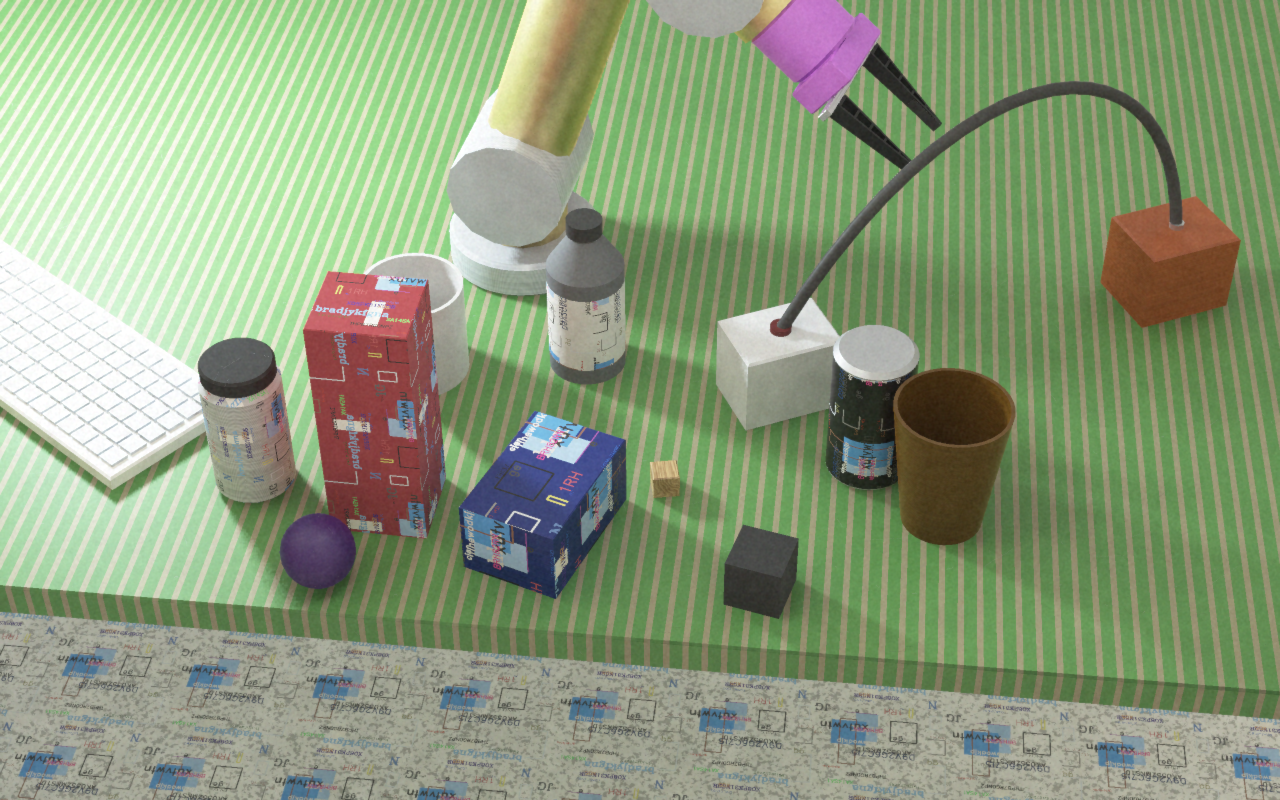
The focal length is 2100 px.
Q: Depth estimate for the bottle @ [586, 302], please. Report lengths in cm. Number only.
A: 171
Q: What is the distance between the camera and the jar @ [246, 420]? Report lengths in cm. Number only.
A: 160
Q: Estimate the camera's range to the cube @ [760, 571]. Report lengths in cm. Number only.
A: 154
Q: Give me the depth of the cup @ [949, 472]. Report lengths in cm. Number only.
A: 156
Q: Along the viewing direction, how far away is the surface at [458, 551]? Report lengths in cm. Number only.
A: 162
